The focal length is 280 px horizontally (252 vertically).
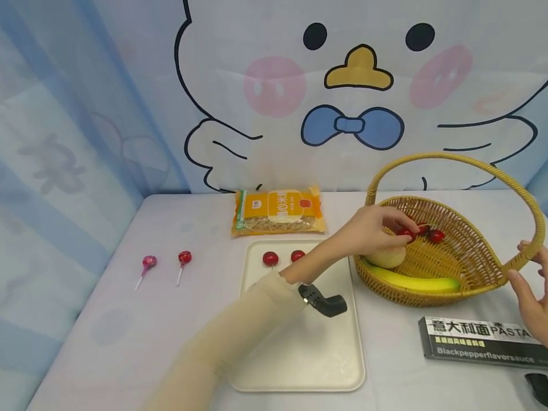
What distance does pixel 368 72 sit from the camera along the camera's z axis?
1.625 feet

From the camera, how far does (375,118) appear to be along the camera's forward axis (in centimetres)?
55.6

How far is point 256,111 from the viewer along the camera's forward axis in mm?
542

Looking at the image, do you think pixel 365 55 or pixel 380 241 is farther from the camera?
pixel 365 55

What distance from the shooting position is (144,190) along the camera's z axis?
768mm

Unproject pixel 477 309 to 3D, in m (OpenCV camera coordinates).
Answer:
(0.374, 0.210, 0.479)

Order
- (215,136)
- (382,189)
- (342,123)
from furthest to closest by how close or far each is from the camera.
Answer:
(382,189) → (215,136) → (342,123)

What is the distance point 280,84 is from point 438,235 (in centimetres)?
46.2

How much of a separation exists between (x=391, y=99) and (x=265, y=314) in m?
0.470

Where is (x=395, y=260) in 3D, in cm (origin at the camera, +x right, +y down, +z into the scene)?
(23.3, 11.6, 51.3)

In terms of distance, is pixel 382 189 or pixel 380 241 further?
pixel 382 189

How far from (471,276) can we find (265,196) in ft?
1.554

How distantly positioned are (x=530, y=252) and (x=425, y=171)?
1.178ft

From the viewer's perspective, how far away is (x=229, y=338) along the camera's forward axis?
0.346 m

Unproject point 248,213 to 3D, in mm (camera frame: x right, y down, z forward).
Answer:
(-58, 22, 655)

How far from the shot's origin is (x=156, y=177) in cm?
76.4

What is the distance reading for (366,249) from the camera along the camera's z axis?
40.5 cm

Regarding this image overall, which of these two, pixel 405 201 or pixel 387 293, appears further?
pixel 405 201

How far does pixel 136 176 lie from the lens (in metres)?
0.722

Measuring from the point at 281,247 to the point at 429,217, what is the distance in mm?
335

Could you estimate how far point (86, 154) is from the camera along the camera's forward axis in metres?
0.555

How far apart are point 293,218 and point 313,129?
22.1cm

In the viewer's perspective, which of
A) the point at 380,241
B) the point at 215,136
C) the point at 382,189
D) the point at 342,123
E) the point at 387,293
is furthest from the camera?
the point at 382,189
